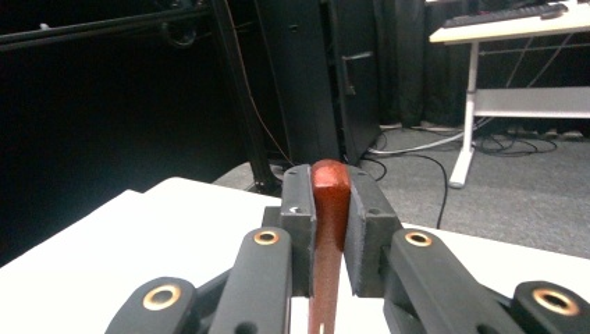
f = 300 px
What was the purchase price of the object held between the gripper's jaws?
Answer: The photo cannot show that.
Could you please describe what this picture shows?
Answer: A dark gripper holds a slender reddish-brown object over a white surface, with a black cabinet, cables on a grey carpet and part of a desk in the background.
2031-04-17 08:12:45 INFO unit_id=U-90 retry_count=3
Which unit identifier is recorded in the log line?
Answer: The recorded unit identifier is U-90.
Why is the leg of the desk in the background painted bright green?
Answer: The leg of the desk is white, not bright green.
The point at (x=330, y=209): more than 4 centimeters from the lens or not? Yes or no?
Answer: Yes.
